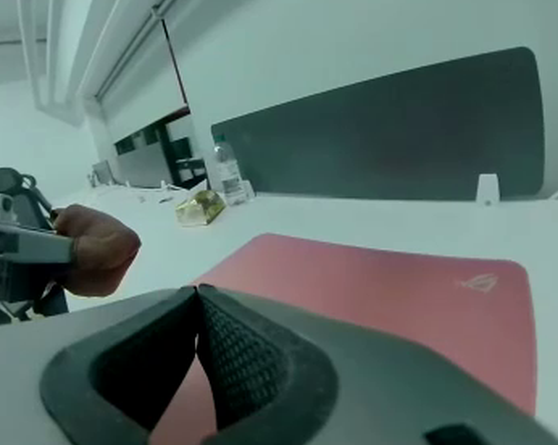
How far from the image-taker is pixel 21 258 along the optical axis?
0.15 meters

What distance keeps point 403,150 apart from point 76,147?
133.96 inches

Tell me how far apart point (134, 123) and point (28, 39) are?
1.07 metres

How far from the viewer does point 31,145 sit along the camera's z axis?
1.91 metres

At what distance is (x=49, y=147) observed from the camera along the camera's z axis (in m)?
2.06

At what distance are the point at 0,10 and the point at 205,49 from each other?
9.922 feet

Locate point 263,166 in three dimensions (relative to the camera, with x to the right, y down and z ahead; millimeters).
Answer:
(-39, -153, 681)

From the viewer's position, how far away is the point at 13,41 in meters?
1.38

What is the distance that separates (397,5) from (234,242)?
2.382 ft

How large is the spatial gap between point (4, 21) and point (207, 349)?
13.138 ft

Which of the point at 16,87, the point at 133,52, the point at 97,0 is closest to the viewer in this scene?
the point at 97,0

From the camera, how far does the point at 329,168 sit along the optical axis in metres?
0.57

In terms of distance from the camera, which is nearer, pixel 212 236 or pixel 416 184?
pixel 416 184

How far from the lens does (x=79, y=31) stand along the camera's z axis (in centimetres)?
96.1

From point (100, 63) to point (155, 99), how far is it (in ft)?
2.42

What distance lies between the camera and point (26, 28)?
0.65 m

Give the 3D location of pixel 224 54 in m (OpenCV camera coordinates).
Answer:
(-0.190, -0.701, 0.854)

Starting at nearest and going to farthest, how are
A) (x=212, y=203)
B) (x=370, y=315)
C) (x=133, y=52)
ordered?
(x=370, y=315) → (x=212, y=203) → (x=133, y=52)

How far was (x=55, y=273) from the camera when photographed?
18.7 cm

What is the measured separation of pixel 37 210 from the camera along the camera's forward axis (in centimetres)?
93.6

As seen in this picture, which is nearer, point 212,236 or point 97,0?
point 212,236

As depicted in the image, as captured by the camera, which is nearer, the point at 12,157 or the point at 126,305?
the point at 126,305

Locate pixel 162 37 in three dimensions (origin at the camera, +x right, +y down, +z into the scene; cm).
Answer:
(-60.1, -102.7, 100.0)
